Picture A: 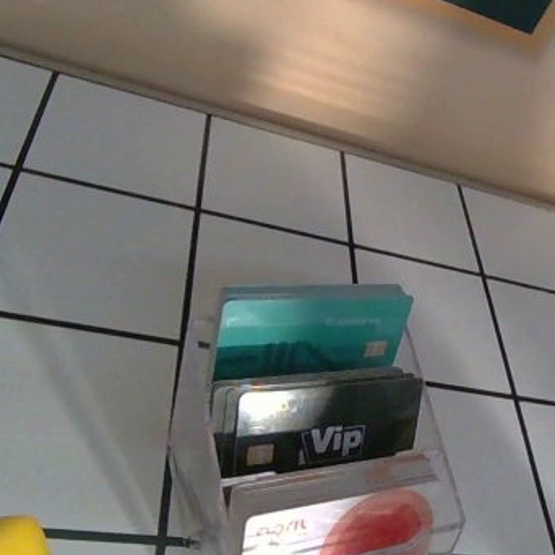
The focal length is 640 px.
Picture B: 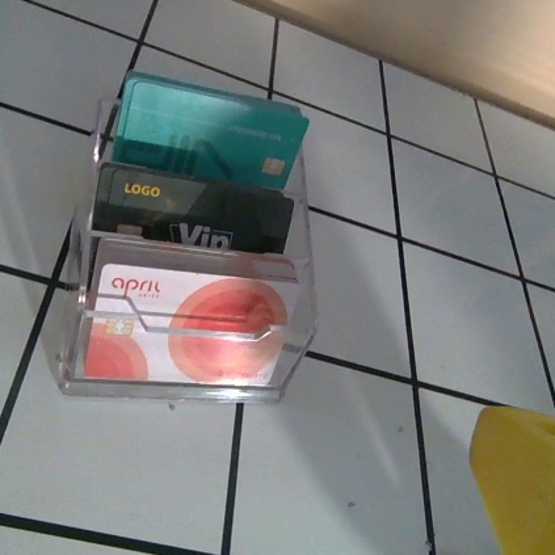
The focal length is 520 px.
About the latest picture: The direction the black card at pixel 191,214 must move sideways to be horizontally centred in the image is right.
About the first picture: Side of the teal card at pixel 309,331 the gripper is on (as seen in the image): right
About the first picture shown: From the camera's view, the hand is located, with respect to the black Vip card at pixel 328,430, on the right.
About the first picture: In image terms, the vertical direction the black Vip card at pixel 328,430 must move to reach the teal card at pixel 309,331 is up.
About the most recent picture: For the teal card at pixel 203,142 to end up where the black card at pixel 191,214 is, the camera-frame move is 6 millimeters left, 35 millimeters down and 14 millimeters back.
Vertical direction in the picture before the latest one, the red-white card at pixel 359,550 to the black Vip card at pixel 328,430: up.
